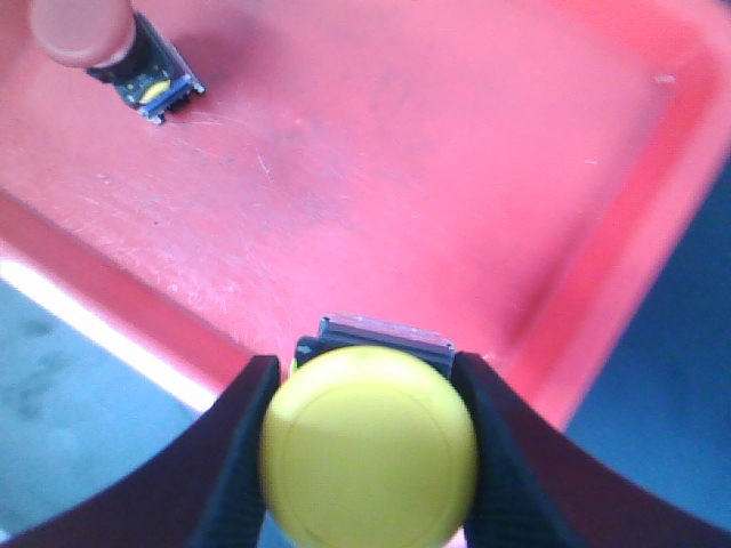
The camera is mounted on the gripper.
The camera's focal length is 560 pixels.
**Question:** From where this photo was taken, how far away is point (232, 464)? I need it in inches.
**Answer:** Approx. 3.0 inches.

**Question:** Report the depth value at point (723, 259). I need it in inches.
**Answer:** Approx. 10.4 inches.

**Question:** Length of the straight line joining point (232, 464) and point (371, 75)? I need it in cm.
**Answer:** Approx. 23.3 centimeters.

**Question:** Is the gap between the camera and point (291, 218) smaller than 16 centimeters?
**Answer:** No.

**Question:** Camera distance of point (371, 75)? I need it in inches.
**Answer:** Approx. 10.9 inches.

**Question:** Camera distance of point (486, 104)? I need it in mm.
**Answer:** Approx. 274 millimeters.

